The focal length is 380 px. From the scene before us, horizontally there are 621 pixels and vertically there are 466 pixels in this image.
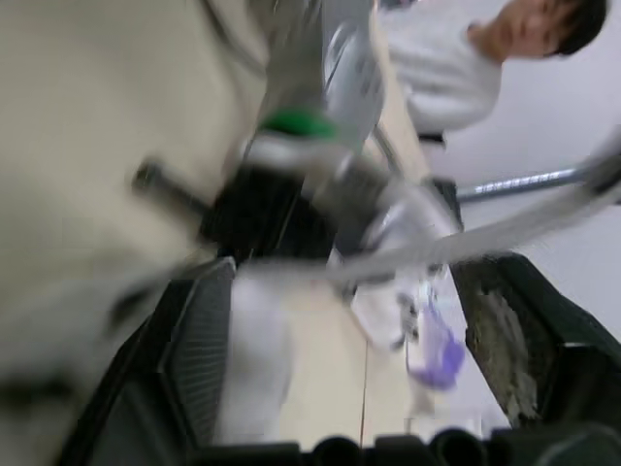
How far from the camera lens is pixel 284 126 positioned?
0.185m

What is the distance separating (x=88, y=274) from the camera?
151 millimetres

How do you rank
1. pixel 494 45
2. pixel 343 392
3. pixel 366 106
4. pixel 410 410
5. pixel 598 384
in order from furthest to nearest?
pixel 494 45, pixel 410 410, pixel 343 392, pixel 366 106, pixel 598 384

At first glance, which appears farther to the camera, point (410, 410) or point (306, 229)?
point (410, 410)

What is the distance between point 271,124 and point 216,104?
0.217 feet

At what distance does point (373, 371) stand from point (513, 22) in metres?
0.894

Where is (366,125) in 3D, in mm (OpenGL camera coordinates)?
(31, 63, -217)

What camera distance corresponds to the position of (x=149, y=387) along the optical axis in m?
0.061

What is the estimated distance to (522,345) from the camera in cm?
6.9

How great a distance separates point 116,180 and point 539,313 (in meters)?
0.168

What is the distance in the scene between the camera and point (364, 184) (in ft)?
0.462

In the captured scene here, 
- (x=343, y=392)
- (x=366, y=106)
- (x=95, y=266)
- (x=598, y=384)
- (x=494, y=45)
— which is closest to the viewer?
(x=598, y=384)

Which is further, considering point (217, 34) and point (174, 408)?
point (217, 34)

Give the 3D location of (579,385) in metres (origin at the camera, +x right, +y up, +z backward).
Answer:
(0.044, -0.025, -0.062)

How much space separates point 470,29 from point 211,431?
113.3 centimetres

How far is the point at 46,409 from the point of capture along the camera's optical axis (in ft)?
0.430

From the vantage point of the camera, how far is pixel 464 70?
3.207 ft

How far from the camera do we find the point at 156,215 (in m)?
0.184

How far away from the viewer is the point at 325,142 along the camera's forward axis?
0.171 m

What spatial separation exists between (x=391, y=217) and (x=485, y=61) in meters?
1.036

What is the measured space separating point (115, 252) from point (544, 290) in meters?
0.159

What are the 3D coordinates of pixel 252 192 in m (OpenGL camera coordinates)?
(-0.027, 0.019, -0.172)
